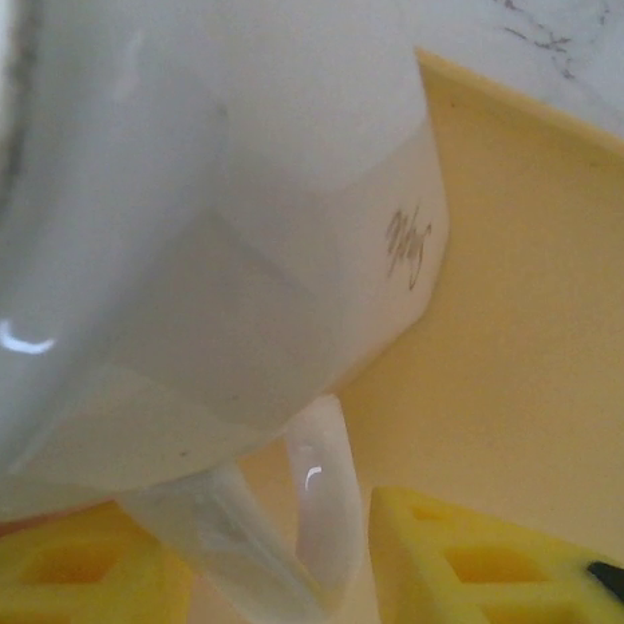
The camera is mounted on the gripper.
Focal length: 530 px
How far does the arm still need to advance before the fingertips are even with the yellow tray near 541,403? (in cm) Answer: Something like 3 centimetres.
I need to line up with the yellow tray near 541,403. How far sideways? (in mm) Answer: About 59 millimetres right, I think.
